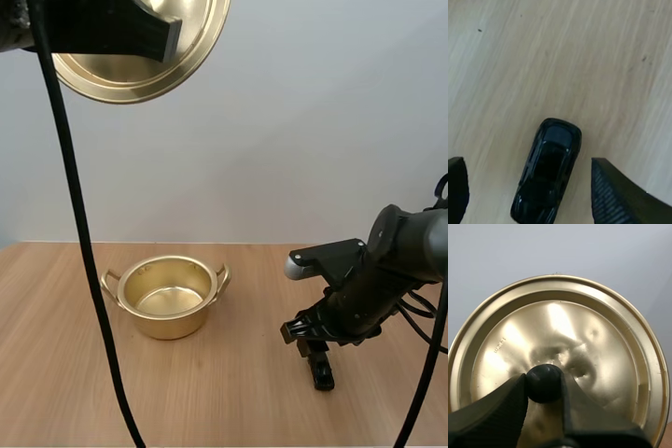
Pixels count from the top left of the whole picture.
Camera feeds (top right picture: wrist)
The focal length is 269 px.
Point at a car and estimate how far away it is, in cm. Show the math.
Location: (547, 173)
Edges: (524, 166), (567, 182)
Size in pixels = sqrt((567 - 524)^2 + (182 - 166)^2) = 46 px
Actual size ≈ 2.7 cm
Depth = focal length * actual size / size in pixels = 269 * 2.7 / 46 = 15.8 cm
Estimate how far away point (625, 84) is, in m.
0.176
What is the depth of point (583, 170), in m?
0.172
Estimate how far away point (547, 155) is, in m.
0.154
